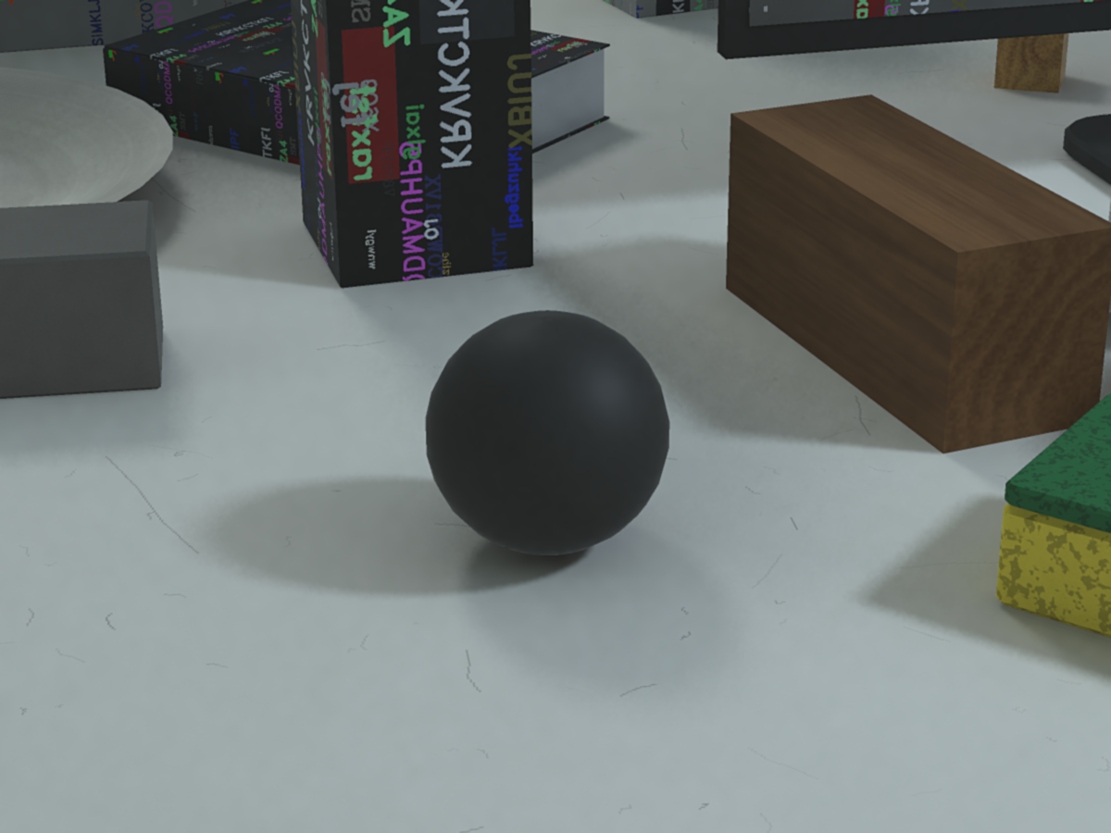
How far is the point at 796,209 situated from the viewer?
2.423 ft

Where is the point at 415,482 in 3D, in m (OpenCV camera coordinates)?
(-0.041, 0.019, 0.661)

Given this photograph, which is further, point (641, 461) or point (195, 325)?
point (195, 325)

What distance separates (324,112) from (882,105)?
0.194 m

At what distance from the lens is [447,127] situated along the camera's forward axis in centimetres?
78.8

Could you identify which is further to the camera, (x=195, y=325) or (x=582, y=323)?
(x=195, y=325)

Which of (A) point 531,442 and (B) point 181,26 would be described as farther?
(B) point 181,26

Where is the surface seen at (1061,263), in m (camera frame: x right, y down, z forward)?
(0.150, -0.045, 0.666)

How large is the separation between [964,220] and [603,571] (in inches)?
6.34

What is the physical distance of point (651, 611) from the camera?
592mm

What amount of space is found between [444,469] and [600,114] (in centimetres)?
41.1

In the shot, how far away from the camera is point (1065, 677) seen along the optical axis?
561mm

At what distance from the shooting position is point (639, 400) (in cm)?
59.3

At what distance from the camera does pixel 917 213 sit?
680mm

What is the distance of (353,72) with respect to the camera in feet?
2.526

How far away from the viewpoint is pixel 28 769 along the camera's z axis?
0.527 metres

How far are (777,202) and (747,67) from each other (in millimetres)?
316
